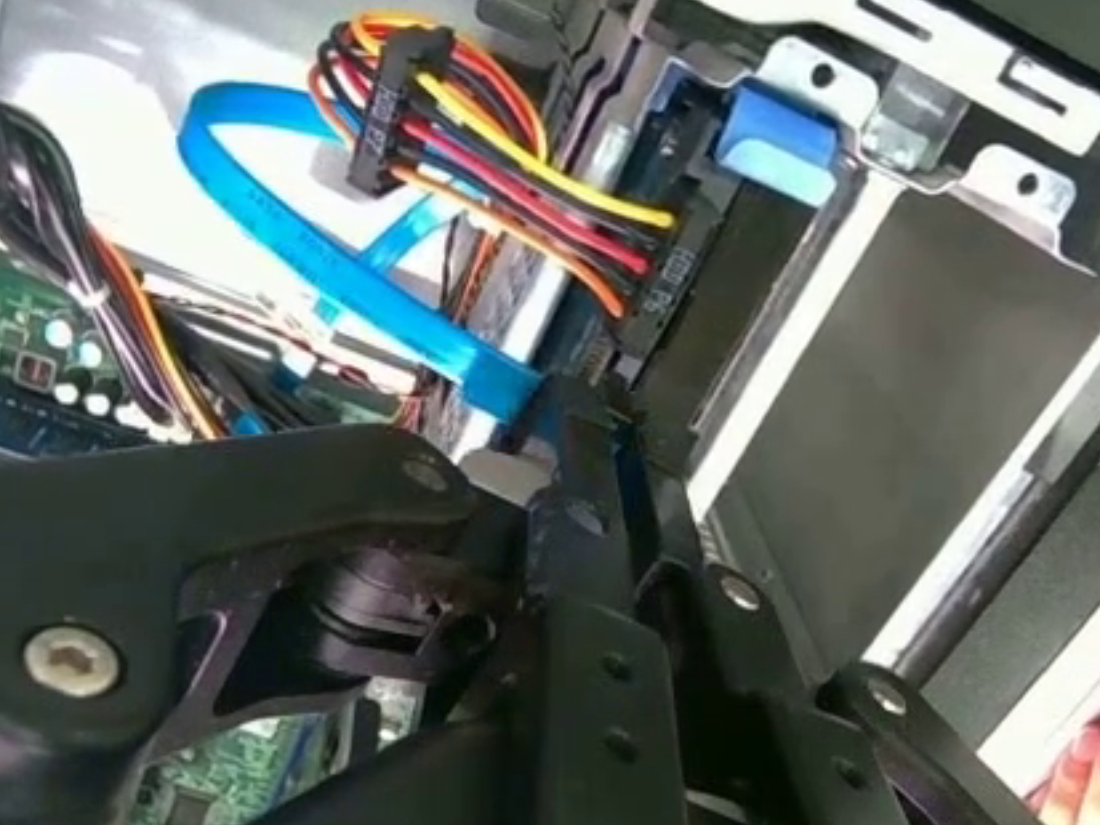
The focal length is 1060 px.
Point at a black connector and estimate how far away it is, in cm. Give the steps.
Location: (416, 51)
Opposite edges: (373, 196), (423, 30)
Span in pixels = √((423 − 373)² + (196 − 30)²) = 173 px
Physical span ≈ 2.5 cm
Depth = focal length × physical span / span in pixels = 1060 × 2.5 / 173 = 15.3 cm
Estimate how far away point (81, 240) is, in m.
0.23
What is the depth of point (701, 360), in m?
0.17
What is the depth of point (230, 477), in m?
0.09
